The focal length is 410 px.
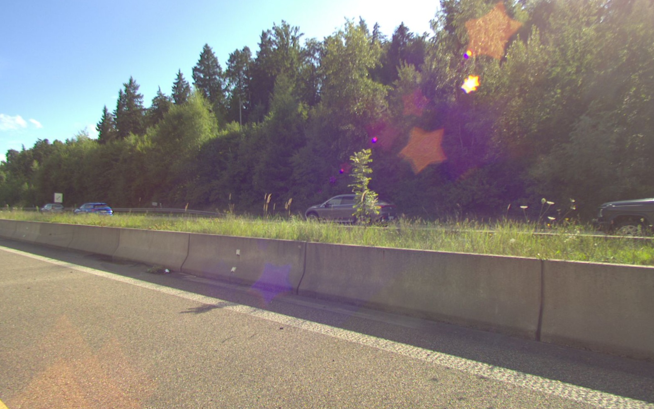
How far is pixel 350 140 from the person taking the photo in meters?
31.4

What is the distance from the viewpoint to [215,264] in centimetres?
829

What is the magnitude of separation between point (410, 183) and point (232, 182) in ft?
65.9

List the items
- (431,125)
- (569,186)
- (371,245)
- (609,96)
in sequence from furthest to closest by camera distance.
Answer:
(431,125) > (569,186) > (609,96) > (371,245)

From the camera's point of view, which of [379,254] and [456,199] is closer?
[379,254]

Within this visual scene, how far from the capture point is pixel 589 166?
2173cm

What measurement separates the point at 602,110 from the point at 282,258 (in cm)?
2267

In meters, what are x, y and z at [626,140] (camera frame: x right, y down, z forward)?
(15.21, -3.17, 22.08)

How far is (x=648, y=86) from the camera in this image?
2396 cm

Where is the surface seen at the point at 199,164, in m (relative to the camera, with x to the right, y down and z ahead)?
(-14.63, -4.51, 46.32)

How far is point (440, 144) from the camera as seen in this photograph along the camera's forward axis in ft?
98.6

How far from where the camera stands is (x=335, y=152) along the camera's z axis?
33785mm

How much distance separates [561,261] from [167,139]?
158 feet

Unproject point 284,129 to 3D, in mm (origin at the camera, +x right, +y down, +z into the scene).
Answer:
(-4073, -6970, 39256)

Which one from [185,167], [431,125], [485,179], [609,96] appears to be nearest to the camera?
[609,96]

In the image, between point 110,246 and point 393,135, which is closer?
point 110,246

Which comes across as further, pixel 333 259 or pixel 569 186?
pixel 569 186

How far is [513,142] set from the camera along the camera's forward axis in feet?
80.4

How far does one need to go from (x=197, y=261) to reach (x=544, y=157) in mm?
23067

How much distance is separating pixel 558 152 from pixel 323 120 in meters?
17.4

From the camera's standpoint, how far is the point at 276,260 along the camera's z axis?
724cm

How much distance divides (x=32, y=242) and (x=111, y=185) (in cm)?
4933

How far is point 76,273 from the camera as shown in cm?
900
